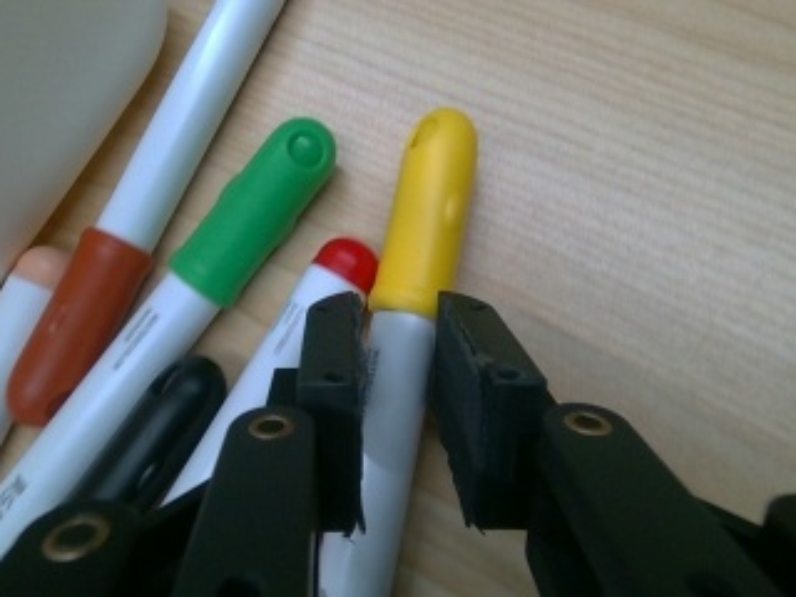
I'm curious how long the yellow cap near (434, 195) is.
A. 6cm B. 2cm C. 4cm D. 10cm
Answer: C.
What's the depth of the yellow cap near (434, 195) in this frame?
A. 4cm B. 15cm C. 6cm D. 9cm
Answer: D.
